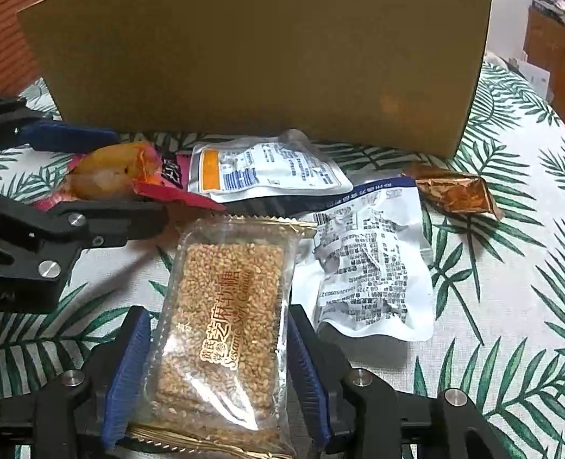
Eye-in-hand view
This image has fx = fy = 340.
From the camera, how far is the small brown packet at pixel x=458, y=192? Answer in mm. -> 165 mm
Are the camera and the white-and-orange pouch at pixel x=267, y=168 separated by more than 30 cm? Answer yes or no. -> no
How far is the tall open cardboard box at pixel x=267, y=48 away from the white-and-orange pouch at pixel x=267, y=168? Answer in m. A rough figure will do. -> 0.07 m
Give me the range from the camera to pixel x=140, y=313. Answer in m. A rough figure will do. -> 0.10 m
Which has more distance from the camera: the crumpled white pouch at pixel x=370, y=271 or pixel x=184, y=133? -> pixel x=184, y=133
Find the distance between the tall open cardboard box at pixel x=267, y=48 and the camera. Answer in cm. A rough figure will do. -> 17 cm
